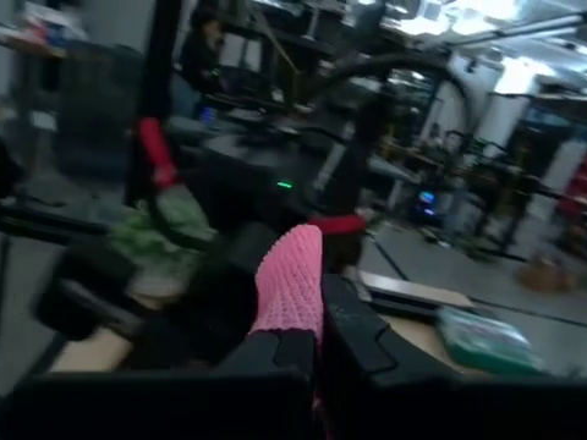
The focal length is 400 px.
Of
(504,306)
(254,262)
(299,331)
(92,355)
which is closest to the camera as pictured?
(299,331)

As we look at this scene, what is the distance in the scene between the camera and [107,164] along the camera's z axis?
212.7 cm

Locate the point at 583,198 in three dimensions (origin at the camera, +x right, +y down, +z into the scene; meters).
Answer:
(3.262, -0.240, 4.623)

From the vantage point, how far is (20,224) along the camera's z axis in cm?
64.8

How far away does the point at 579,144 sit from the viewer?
15.598 ft

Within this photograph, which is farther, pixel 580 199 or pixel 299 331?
pixel 580 199

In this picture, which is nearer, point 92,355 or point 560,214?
point 92,355

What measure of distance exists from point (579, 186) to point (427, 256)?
227.4cm

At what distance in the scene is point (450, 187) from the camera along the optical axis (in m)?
4.491

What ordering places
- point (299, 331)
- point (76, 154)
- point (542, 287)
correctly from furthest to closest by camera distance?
point (542, 287)
point (76, 154)
point (299, 331)

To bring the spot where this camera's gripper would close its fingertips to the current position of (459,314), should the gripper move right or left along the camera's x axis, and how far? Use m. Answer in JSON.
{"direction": "right", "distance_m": 0.297}

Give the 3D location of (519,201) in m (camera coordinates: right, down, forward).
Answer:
(2.329, -0.195, 4.227)

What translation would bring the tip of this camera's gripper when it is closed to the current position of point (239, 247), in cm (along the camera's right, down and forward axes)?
(-3.5, -0.4, 10.8)

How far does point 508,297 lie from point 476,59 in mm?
3046

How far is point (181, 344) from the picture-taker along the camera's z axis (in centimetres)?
19.7

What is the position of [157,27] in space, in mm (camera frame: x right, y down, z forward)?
(-197, -278, 562)

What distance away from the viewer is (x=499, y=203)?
13.774 ft

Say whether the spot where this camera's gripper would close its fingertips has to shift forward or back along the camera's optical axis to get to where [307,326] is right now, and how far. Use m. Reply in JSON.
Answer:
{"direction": "back", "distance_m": 0.035}

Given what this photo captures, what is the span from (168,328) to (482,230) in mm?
4665

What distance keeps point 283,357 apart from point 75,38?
2890 millimetres

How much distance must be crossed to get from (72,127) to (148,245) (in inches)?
80.20

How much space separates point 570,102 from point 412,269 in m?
3.111

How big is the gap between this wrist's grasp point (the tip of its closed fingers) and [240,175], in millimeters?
155

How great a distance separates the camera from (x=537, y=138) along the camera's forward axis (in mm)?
3929

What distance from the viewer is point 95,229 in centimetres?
69.0

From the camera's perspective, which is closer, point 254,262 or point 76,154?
point 254,262

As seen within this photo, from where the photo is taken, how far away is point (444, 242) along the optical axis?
4.434m
